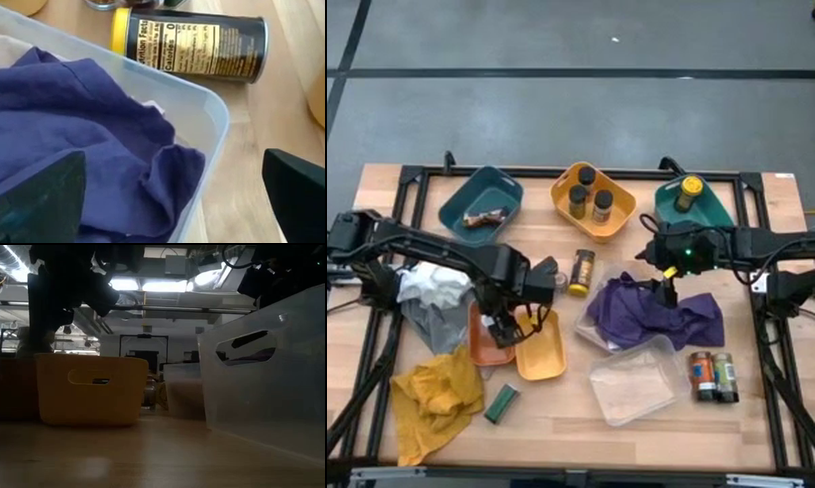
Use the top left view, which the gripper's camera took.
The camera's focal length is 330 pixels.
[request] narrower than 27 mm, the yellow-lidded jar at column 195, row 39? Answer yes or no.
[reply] no
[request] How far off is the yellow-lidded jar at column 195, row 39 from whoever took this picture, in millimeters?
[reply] It's roughly 227 mm from the lens.
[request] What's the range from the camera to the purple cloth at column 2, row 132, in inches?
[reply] Roughly 6.7 in from the viewpoint.
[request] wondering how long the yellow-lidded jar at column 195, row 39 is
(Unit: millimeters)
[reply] Roughly 107 mm.
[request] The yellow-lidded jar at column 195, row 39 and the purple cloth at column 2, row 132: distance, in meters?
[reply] Roughly 0.137 m.
